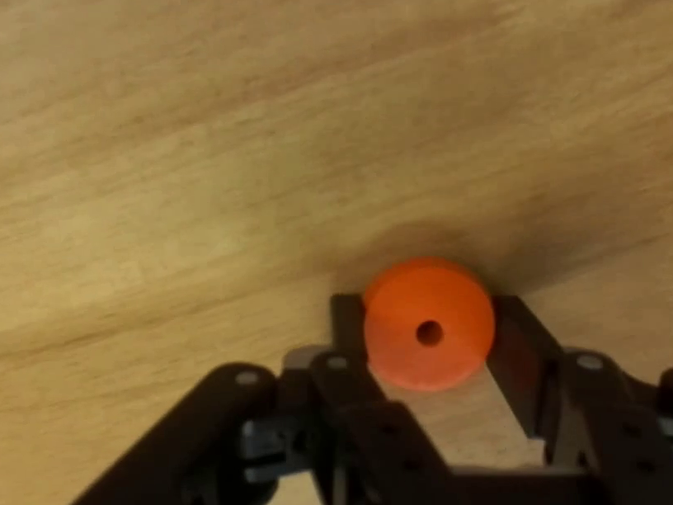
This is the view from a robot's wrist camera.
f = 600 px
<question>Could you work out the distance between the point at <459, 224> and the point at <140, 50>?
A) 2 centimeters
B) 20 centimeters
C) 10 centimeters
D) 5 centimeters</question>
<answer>C) 10 centimeters</answer>
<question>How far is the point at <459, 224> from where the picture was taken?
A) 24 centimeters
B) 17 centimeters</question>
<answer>B) 17 centimeters</answer>
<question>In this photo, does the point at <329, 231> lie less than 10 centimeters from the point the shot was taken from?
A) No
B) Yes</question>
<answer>A) No</answer>
